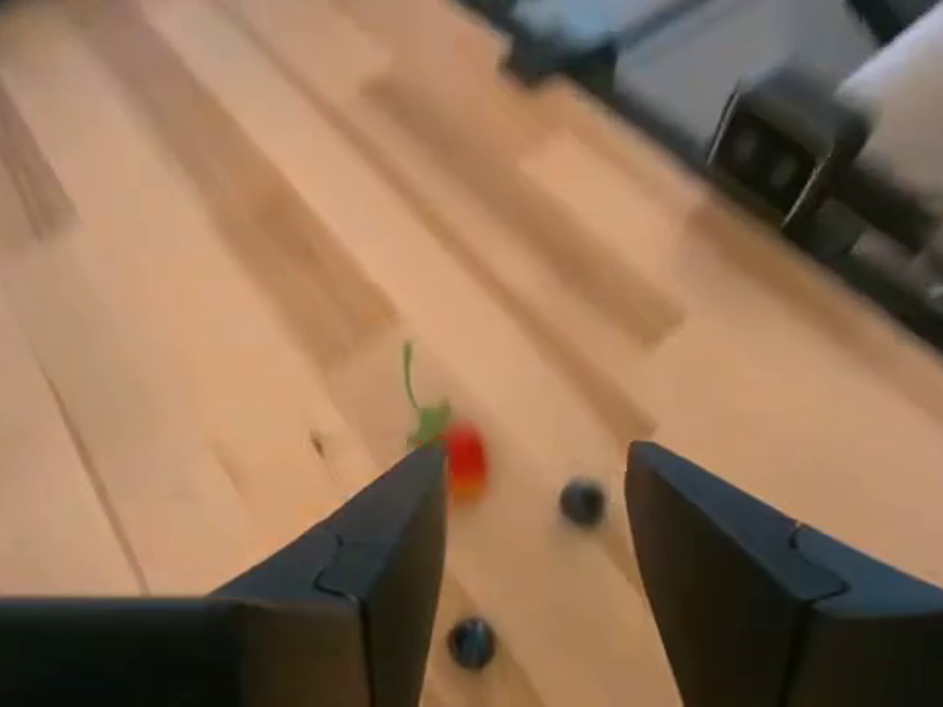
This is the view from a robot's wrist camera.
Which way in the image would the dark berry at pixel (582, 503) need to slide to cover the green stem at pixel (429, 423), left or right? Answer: left
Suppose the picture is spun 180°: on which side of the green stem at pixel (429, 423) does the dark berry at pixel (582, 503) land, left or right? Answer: left
